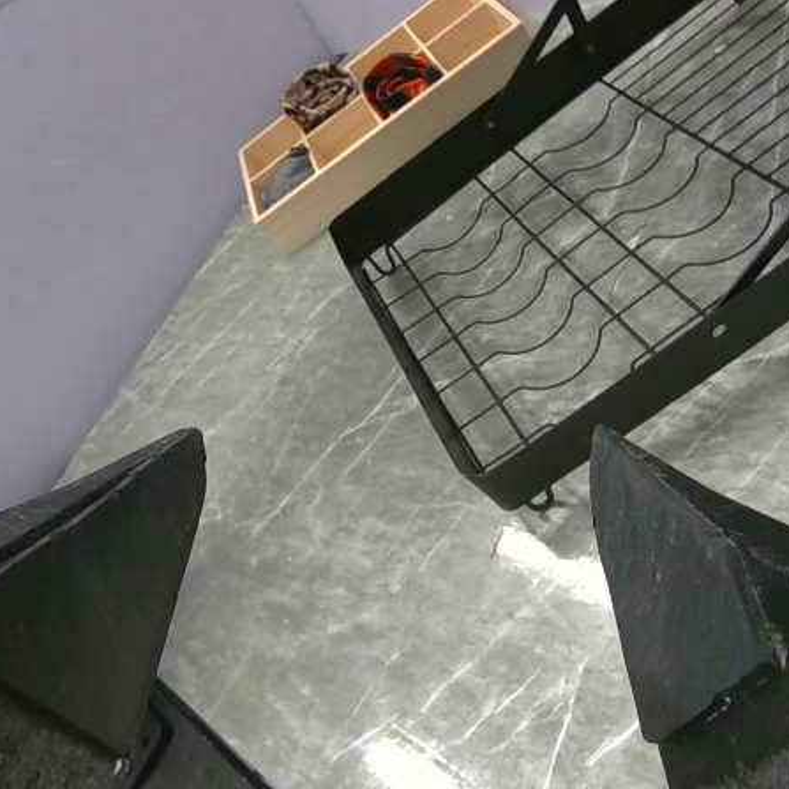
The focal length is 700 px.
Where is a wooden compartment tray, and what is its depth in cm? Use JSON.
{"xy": [465, 30], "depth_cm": 68.1}
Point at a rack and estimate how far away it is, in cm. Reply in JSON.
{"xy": [558, 269], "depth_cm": 49.8}
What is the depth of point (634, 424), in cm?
38.4
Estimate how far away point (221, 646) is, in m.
0.490
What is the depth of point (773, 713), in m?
0.070
